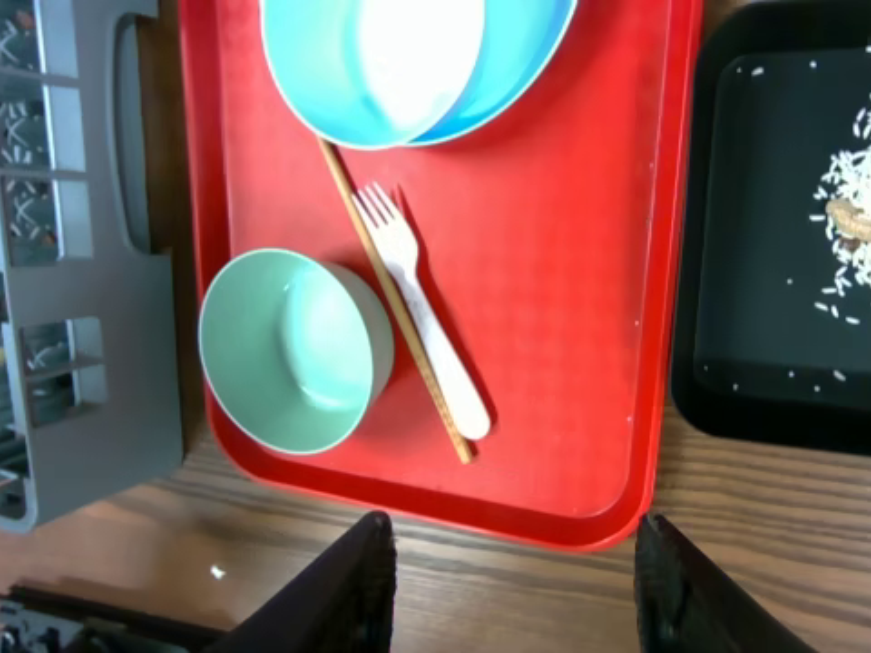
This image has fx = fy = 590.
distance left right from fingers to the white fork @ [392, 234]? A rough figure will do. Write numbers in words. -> Left by seventy-two millimetres.
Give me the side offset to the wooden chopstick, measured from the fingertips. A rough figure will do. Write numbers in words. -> Left by seventy millimetres.
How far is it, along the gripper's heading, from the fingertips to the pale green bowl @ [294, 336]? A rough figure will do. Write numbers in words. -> Two hundred seventy-one millimetres.
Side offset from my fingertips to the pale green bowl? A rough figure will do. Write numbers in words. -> Left by one hundred forty-four millimetres.
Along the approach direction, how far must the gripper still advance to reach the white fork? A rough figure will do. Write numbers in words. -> Two hundred sixty millimetres.
